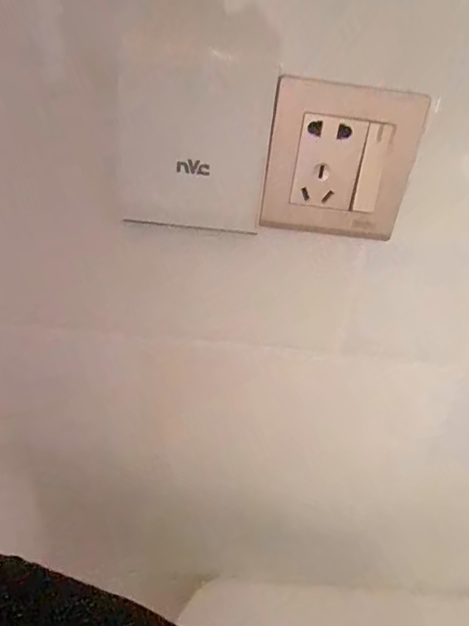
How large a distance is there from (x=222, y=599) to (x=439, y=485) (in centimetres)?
25.2

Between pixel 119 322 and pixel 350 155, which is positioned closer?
pixel 350 155

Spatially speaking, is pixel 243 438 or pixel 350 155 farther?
pixel 243 438

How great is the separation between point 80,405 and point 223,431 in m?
0.125

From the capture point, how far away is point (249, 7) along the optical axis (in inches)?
9.02

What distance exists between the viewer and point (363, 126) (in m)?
0.263

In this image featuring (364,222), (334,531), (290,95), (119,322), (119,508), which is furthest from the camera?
(334,531)

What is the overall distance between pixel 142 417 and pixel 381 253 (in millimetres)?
236

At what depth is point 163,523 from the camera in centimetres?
45.3

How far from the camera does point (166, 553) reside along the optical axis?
466 millimetres

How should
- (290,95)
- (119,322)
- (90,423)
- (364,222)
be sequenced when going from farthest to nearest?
1. (90,423)
2. (119,322)
3. (364,222)
4. (290,95)

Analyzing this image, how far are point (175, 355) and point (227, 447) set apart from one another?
114 mm

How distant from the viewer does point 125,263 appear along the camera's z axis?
0.289 metres

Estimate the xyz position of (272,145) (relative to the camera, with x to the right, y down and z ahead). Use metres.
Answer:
(0.022, -0.098, 0.269)

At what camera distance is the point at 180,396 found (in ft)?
1.269

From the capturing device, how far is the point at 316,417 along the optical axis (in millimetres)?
417

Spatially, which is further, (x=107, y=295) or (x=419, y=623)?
(x=419, y=623)

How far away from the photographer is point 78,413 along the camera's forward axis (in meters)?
0.392

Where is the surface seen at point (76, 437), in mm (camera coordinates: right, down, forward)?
(-137, 108, 401)

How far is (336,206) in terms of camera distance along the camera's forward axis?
284 millimetres

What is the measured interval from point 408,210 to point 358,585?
0.415m

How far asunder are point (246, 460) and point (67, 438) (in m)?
0.163

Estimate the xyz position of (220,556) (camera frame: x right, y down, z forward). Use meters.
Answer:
(-0.014, 0.251, 0.476)
